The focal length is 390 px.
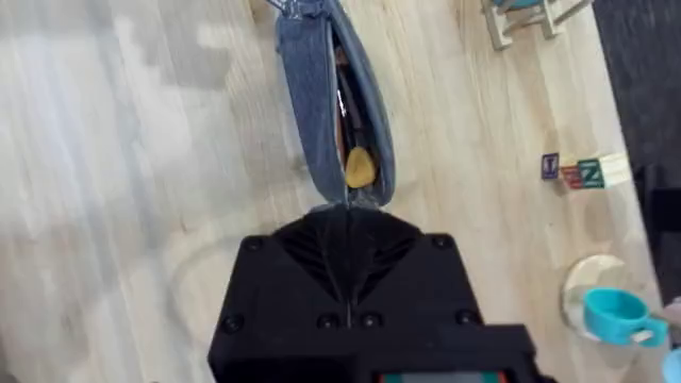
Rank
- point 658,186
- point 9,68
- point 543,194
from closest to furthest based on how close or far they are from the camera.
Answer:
1. point 9,68
2. point 543,194
3. point 658,186

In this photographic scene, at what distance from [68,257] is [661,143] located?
74.12 inches

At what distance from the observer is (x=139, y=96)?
39.8cm

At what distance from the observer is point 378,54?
1.434ft

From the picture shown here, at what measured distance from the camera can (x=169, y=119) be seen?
0.402 m

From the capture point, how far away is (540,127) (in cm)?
46.5

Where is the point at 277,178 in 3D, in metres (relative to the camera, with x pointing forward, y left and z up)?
(0.416, 0.073, 0.008)

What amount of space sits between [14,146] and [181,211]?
0.169 m

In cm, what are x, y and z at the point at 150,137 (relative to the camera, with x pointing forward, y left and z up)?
(39.8, 19.9, 4.9)

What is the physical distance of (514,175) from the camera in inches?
18.04

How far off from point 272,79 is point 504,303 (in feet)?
1.200

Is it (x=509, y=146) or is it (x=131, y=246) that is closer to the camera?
(x=131, y=246)

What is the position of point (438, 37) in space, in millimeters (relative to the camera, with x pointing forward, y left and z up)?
(449, -108, 171)

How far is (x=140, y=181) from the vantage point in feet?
1.298

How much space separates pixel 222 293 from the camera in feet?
1.326

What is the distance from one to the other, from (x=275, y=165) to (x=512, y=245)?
288 millimetres

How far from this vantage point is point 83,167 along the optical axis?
388mm

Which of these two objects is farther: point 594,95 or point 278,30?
point 594,95

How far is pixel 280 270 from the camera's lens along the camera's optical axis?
151mm

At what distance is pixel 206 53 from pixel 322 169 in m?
0.179

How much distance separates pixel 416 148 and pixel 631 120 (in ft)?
4.811

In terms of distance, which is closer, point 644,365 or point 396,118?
point 396,118

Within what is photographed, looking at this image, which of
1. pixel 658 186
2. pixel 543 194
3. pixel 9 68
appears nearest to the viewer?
pixel 9 68
